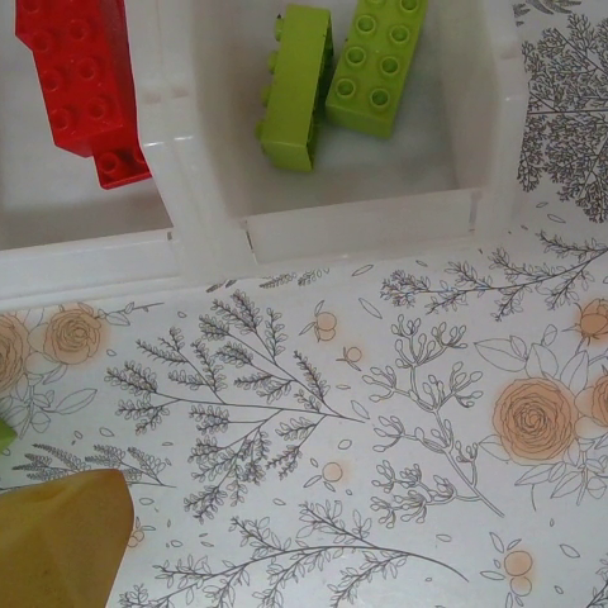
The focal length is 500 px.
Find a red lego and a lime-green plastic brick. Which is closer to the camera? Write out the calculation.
Red lego: at (76, 38), depth ≈ 19.8 cm
Lime-green plastic brick: at (374, 63), depth ≈ 22.3 cm
Depths: 19.8 < 22.3
Closer to the camera: red lego
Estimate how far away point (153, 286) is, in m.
0.207
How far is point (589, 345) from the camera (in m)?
0.234
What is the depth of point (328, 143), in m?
0.241
